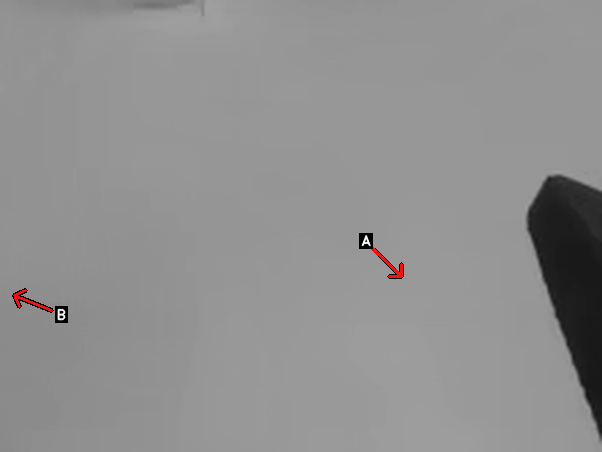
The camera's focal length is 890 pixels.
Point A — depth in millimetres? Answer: In camera coordinates, point A has a depth of 327 mm.
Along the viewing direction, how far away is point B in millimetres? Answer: The distance between the lens and point B is 290 mm.
